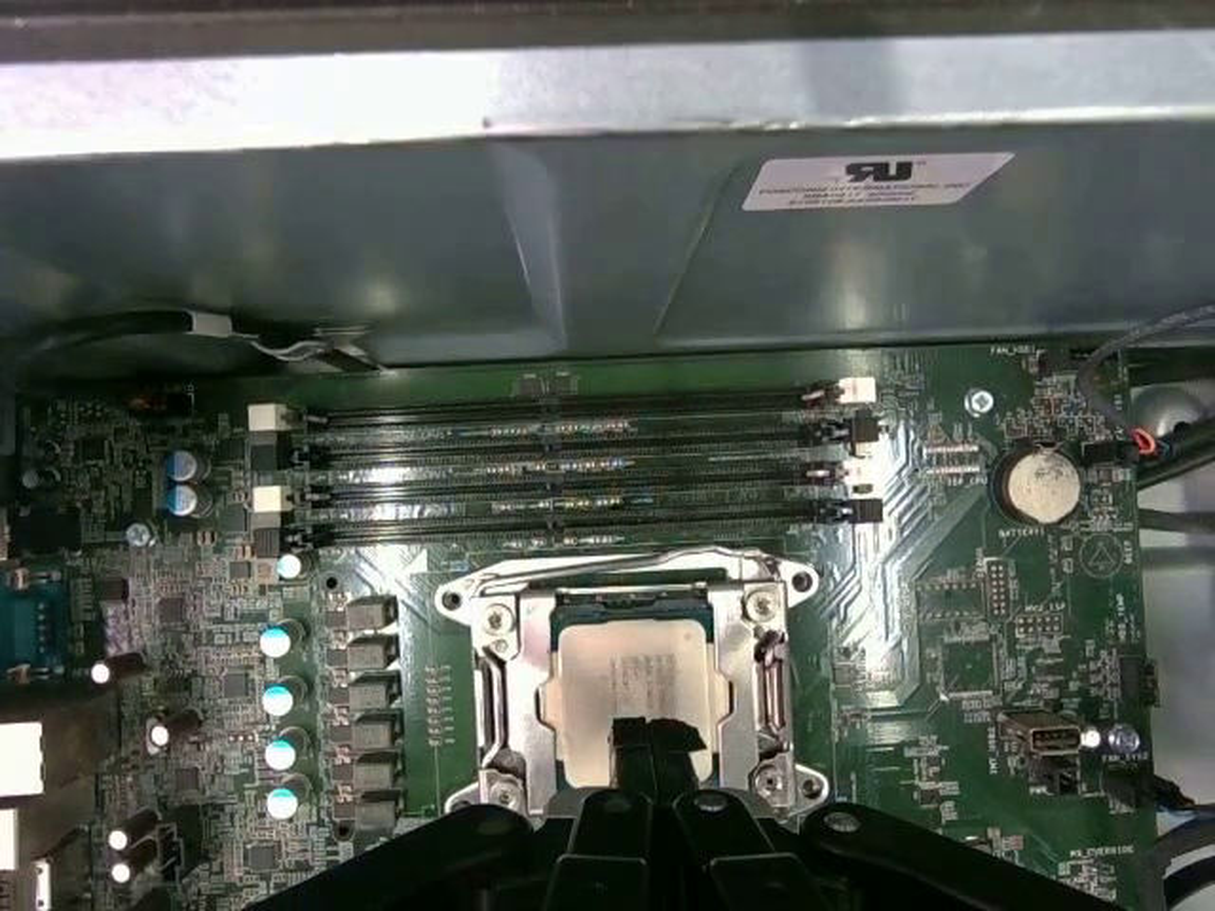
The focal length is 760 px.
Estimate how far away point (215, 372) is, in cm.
20.0
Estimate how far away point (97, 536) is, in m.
0.200
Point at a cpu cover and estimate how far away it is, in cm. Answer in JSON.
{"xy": [507, 684], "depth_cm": 19.7}
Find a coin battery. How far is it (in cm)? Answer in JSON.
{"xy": [1039, 483], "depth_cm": 20.1}
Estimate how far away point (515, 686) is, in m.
0.196
